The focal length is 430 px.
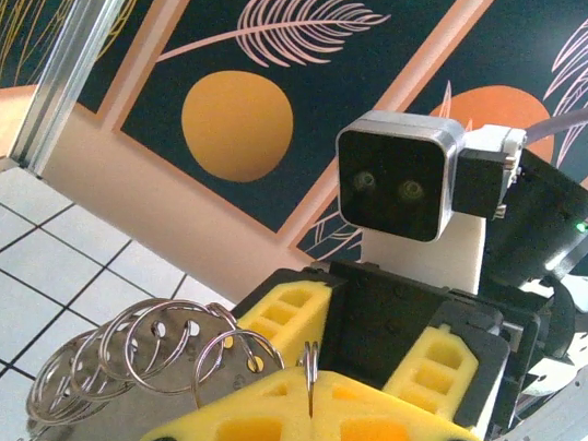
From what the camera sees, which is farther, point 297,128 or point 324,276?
point 297,128

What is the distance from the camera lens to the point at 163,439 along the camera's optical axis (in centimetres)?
6.3

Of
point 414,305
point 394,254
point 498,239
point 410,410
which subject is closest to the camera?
point 410,410

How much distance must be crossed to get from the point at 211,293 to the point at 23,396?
1.082ft

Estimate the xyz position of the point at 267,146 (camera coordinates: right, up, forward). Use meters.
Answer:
(-0.043, 0.119, 0.706)

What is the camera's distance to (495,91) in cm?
65.2

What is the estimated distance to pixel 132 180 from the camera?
738 millimetres

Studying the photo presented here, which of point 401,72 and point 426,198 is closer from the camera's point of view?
point 426,198

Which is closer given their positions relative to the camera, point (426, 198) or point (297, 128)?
point (426, 198)

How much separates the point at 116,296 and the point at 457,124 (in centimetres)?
52.3

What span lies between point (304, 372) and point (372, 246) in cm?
11.9

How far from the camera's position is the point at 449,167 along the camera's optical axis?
14.8cm

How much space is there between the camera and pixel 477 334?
0.452 ft

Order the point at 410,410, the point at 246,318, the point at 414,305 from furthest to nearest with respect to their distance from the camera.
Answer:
the point at 414,305
the point at 246,318
the point at 410,410

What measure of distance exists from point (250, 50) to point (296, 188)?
225 millimetres

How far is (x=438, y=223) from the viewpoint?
0.160 m

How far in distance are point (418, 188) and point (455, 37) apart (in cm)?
56.6

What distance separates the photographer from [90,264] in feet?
1.914

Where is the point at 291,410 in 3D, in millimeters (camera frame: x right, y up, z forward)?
(0, -32, 71)

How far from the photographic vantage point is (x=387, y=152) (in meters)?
0.157

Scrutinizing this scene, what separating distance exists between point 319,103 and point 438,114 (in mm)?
185

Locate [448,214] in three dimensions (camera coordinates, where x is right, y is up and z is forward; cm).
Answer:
(5.9, 0.2, 16.4)

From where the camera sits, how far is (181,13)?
2.087ft
